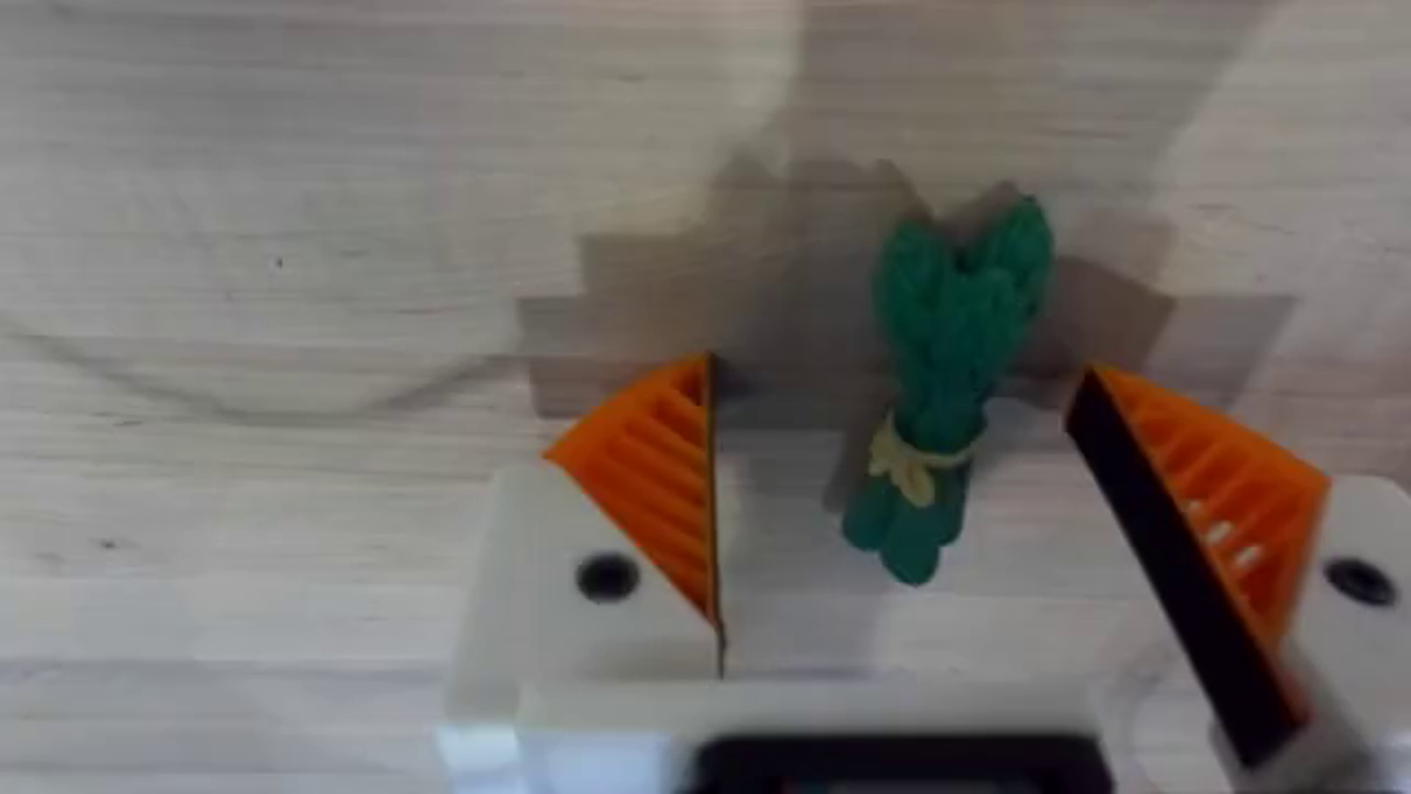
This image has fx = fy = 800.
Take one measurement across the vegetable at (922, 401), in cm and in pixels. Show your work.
Real size ≈ 8.2 cm
Endpoints: (877, 551), (975, 231)
Size in the image = √((975 − 877)² + (551 − 231)²) = 335 px
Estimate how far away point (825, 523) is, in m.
0.218
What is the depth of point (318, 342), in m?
0.183
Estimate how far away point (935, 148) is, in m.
0.159
